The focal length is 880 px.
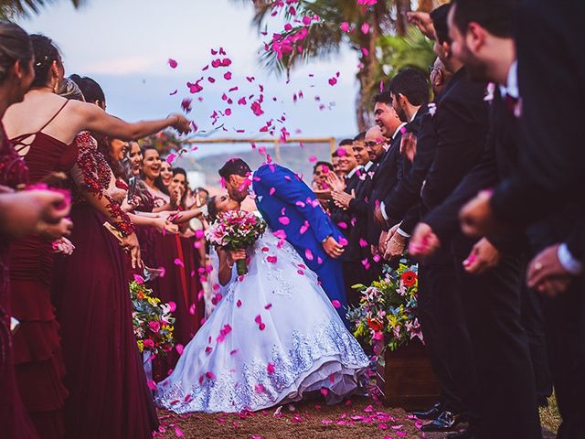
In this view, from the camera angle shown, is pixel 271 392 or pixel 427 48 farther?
pixel 427 48

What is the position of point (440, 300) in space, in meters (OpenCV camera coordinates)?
(0.87, 0.48, 5.15)

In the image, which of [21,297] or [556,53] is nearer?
[556,53]

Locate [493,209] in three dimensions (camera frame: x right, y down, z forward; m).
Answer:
(0.61, -0.03, 2.65)

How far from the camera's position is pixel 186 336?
962 centimetres

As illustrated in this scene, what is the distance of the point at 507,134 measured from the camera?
327 cm

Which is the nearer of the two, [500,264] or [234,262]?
[500,264]

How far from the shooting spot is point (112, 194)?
18.1 ft

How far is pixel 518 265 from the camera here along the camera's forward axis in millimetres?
3947

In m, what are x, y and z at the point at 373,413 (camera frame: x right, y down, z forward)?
(0.60, 1.44, 6.48)

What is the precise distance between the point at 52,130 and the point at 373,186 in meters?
3.58

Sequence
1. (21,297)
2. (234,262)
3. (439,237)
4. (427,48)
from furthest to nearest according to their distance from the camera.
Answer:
1. (427,48)
2. (234,262)
3. (21,297)
4. (439,237)

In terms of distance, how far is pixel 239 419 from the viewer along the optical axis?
649 cm

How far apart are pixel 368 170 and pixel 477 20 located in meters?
5.79

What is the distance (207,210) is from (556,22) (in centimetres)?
999

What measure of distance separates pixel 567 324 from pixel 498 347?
0.89 metres

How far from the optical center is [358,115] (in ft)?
79.0

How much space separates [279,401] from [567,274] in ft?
14.3

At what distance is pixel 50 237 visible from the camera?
363cm

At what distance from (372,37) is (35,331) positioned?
2075 cm

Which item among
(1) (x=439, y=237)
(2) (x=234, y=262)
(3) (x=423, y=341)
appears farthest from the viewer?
(2) (x=234, y=262)

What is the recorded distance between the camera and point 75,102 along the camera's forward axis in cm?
461

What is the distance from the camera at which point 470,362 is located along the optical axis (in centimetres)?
511
